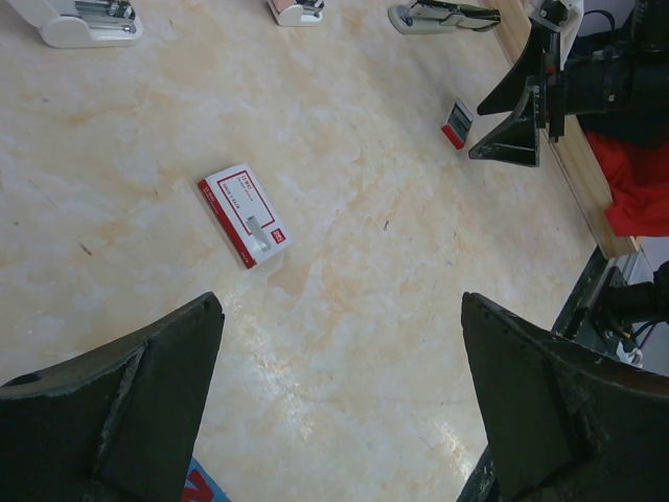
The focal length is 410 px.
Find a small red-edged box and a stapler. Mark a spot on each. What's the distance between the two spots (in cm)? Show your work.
Small red-edged box: at (233, 192), depth ≈ 28.2 cm
Stapler: at (68, 23), depth ≈ 23.6 cm
Offset in the image plane ≈ 12.6 cm
Depth offset = 28.2 - 23.6 = 4.6 cm
Total distance = √(offset in the image plane² + depth offset²) = √(12.6² + 4.6²) = 13.4 cm
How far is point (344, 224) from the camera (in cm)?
35.8
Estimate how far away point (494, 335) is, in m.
0.116
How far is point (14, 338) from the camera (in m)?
0.198
